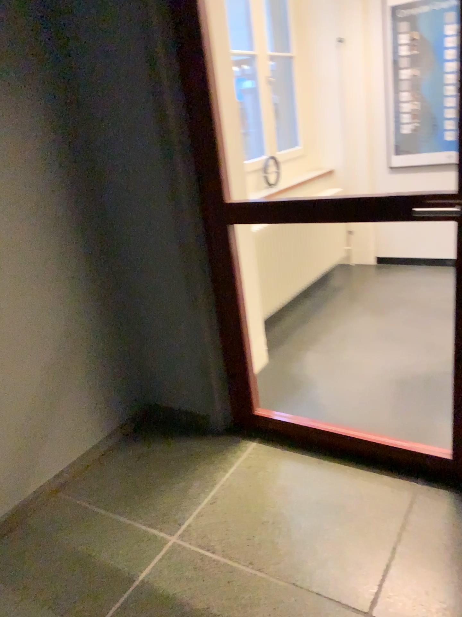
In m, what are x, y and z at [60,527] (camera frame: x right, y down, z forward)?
(-0.66, 0.88, 1.98)

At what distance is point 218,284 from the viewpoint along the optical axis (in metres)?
2.19

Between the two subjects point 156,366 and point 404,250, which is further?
point 404,250

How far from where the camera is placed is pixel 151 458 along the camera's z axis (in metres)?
2.33

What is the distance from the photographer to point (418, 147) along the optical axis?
160 inches

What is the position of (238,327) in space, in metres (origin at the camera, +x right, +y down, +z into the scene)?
(0.04, 0.12, 2.26)

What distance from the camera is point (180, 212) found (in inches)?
83.6

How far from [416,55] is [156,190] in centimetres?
279

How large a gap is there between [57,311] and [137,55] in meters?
1.08

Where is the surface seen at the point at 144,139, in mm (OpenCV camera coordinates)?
(-343, -649, 2051)

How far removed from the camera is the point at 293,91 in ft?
14.5

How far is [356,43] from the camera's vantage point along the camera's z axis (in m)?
4.05

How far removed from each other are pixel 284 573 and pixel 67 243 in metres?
1.55

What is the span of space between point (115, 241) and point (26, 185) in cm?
48

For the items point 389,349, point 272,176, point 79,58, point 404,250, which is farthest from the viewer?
point 404,250

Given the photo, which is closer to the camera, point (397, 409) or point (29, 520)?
point (29, 520)

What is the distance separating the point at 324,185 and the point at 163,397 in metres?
2.60

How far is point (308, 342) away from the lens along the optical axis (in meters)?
3.25

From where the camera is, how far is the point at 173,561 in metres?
1.76

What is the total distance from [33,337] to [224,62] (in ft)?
5.59

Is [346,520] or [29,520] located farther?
[29,520]

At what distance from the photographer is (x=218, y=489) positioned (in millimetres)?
2074

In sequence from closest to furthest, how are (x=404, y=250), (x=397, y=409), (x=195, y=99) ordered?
(x=195, y=99), (x=397, y=409), (x=404, y=250)
